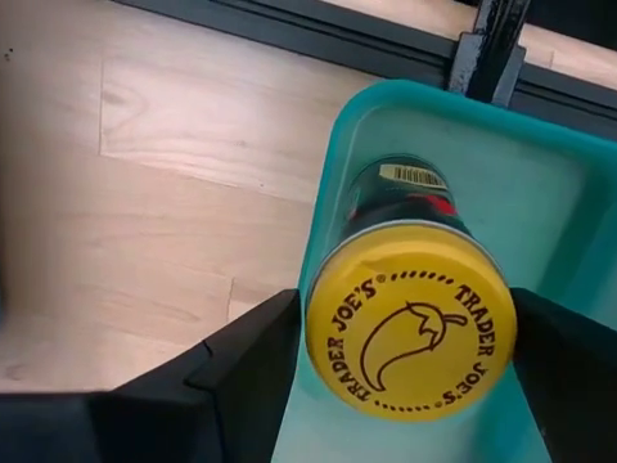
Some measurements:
1. Looking at the image, does the teal bin located at <567, 220> sit to the right of the end effector?
yes
2. Along the direction of approach, how far does the teal bin located at <567, 220> lie ahead of the tips? Answer in a sentence.
Counting only the direction the gripper points, the teal bin located at <567, 220> is ahead of the jaw tips by 9.2 centimeters.
